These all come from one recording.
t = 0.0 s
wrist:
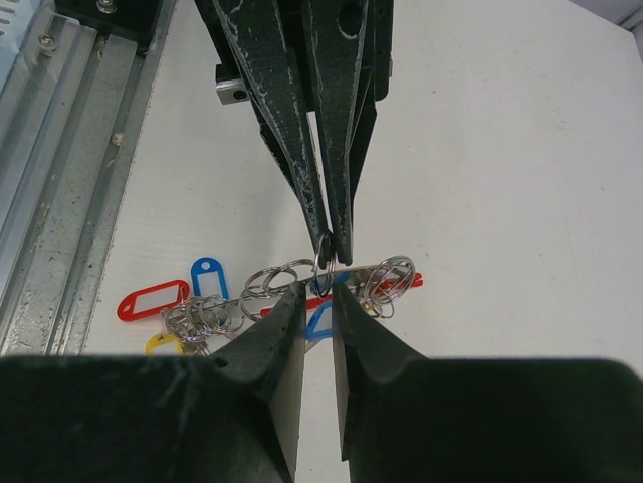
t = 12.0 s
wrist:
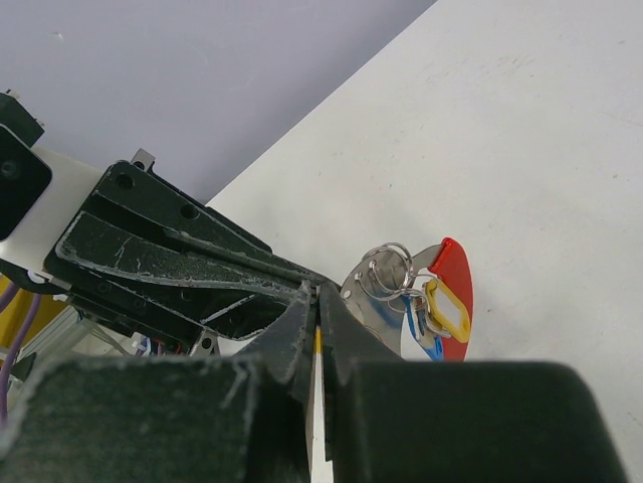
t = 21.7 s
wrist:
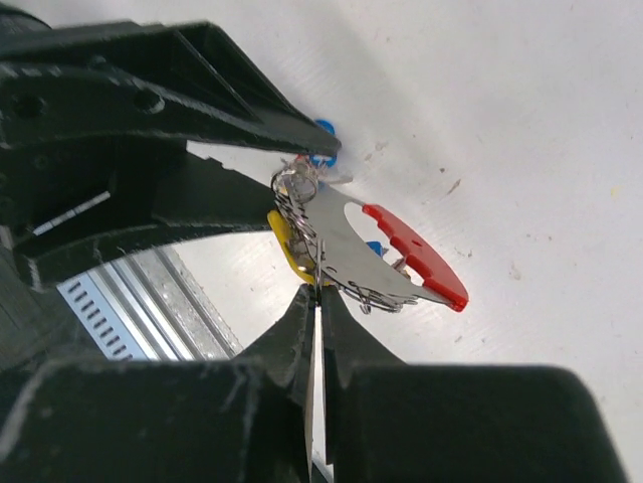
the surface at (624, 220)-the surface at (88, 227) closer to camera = the surface at (88, 227)
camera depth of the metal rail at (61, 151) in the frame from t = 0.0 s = 26.9 centimetres
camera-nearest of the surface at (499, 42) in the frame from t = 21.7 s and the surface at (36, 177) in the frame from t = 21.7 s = the surface at (36, 177) in the frame from t = 21.7 s
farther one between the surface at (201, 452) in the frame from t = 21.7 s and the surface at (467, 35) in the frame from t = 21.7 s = the surface at (467, 35) in the frame from t = 21.7 s
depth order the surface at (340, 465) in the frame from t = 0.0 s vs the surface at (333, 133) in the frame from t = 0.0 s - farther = the surface at (340, 465) in the frame from t = 0.0 s
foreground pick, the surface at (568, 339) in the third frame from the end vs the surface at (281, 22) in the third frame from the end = the surface at (281, 22) in the third frame from the end
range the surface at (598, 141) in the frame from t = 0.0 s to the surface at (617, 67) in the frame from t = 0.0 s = 19.2 centimetres
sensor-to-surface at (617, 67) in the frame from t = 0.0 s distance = 61.6 centimetres
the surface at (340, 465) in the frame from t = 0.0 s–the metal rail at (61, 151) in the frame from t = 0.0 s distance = 29.2 centimetres
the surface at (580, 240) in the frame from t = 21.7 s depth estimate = 30.7 centimetres
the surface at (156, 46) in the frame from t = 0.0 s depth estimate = 32.1 centimetres
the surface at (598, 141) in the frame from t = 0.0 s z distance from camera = 52.5 centimetres
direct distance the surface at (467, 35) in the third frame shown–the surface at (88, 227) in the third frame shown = 29.3 centimetres
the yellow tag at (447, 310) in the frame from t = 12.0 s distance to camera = 20.3 centimetres
